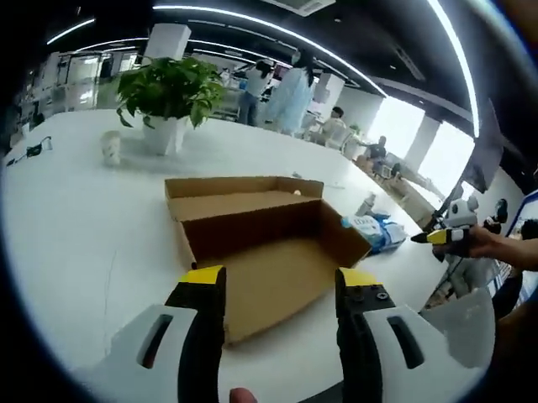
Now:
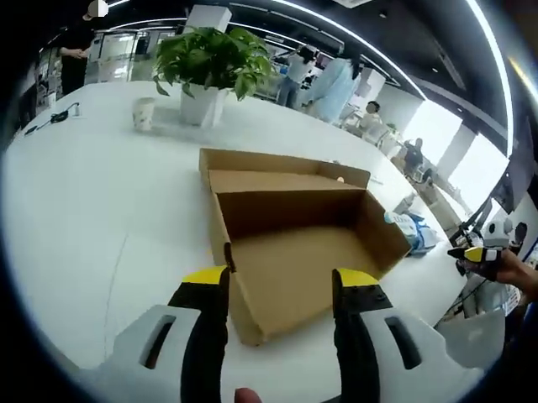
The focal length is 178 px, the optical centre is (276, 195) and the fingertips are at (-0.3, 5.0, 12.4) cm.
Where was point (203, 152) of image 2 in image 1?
[167, 183]
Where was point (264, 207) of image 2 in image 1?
[225, 229]
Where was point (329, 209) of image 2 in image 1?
[289, 223]
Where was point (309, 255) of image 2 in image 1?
[273, 268]
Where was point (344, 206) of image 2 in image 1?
[303, 218]
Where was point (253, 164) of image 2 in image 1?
[213, 189]
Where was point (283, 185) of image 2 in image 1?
[243, 206]
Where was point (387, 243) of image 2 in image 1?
[348, 247]
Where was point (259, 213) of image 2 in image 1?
[221, 235]
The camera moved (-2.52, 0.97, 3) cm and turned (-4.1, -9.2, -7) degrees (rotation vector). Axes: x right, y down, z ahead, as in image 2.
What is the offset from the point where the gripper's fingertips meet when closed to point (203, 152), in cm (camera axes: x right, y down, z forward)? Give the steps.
In image 1: (167, 183)
Lens distortion: too large to triangulate
Depth ≈ 29.1 cm
Right of the camera ≈ -12.9 cm
Down from the camera ≈ -7.6 cm
From the fingertips = (right, down, depth) - fingertips = (-12.9, -7.6, 29.1) - (-0.3, 5.0, 12.4) = (-12.6, -12.6, 16.7) cm
Between the fingers? no
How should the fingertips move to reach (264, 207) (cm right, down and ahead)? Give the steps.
In image 1: (225, 229)
Lens distortion: too large to triangulate
Depth ≈ 24.1 cm
Right of the camera = (x - centre x) × depth / focal length = (264 - 276) × 24.1 / 178 = -1.6 cm
Down from the camera = (y - centre y) × depth / focal length = (207 - 195) × 24.1 / 178 = 1.6 cm
From the fingertips = (right, down, depth) - fingertips = (-1.6, 1.6, 24.1) - (-0.3, 5.0, 12.4) = (-1.3, -3.4, 11.7) cm
Between the fingers? no
